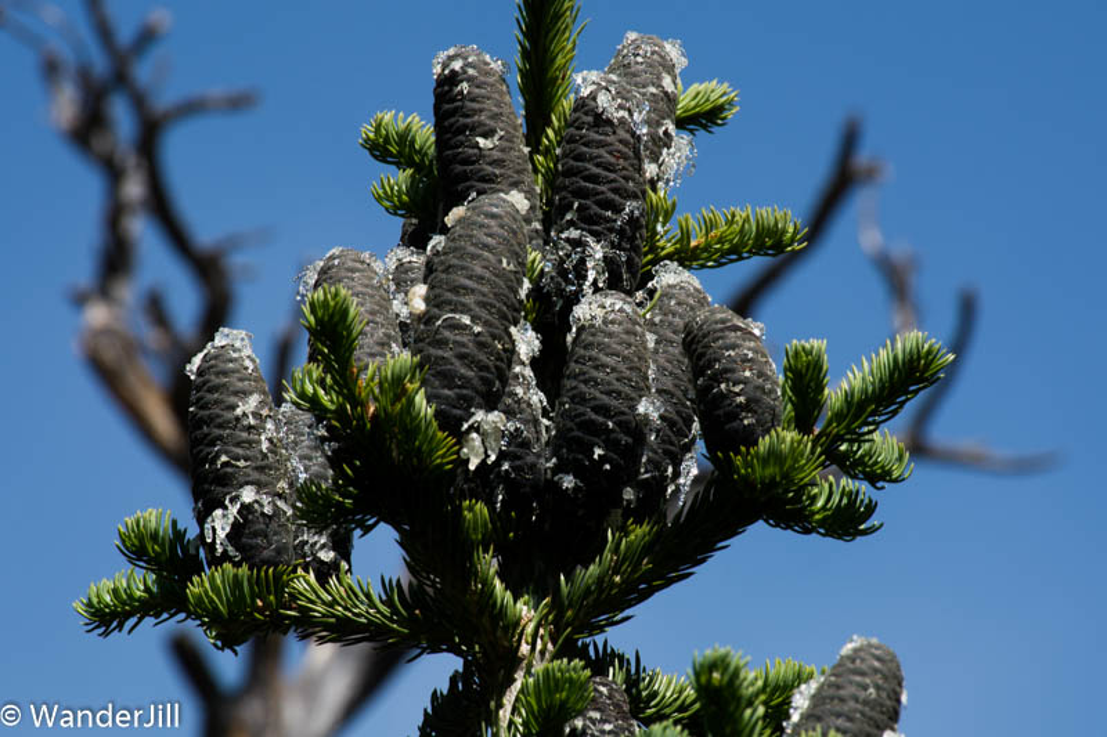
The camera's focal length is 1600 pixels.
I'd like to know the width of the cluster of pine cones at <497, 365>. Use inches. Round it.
8 inches
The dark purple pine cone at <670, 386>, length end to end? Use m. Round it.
0.08 meters
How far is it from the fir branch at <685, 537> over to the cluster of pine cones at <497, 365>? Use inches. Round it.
4 inches
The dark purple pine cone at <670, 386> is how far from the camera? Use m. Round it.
0.52 meters
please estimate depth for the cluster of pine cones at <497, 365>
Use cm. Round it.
49 centimeters
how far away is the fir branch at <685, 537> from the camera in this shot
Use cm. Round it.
53 centimeters
